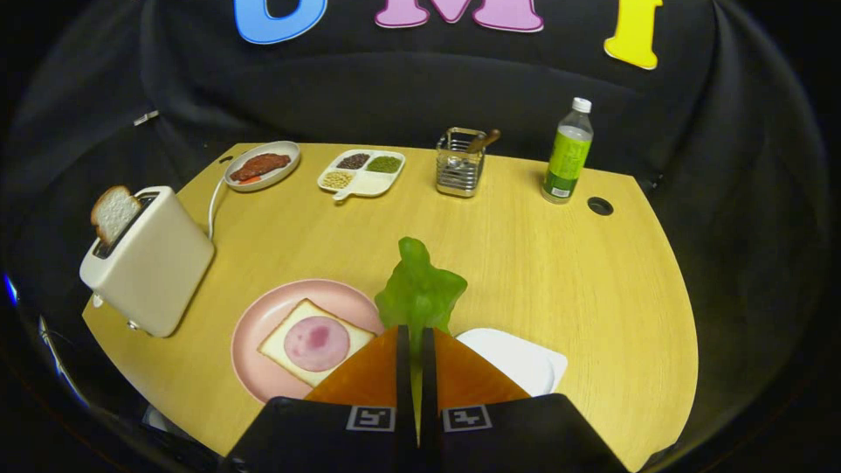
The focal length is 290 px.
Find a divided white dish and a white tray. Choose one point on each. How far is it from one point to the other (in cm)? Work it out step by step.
Divided white dish: pixel (361, 173), depth ≈ 55.6 cm
White tray: pixel (521, 358), depth ≈ 26.4 cm
Gap in the image plane ≈ 35.6 cm
Depth gap = 55.6 − 26.4 = 29.2 cm
Total distance = √(gap in the image plane² + depth gap²) = √(35.6² + 29.2²) = 46.0 cm
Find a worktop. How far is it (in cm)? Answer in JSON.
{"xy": [552, 266], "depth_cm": 37.2}
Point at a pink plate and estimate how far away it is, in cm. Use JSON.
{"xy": [258, 336], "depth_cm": 27.8}
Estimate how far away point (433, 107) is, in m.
0.625
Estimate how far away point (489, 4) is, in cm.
41.5
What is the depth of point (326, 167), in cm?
61.1
